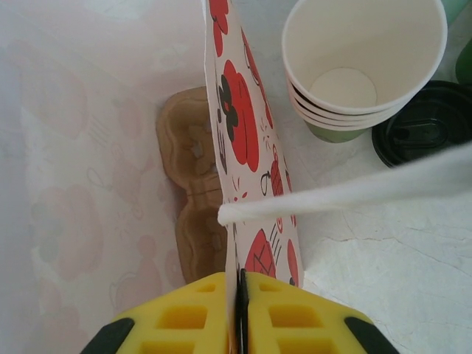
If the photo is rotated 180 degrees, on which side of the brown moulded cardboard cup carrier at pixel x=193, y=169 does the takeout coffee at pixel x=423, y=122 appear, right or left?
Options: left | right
left

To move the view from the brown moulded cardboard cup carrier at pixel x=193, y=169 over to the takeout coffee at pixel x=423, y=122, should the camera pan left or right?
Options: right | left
right

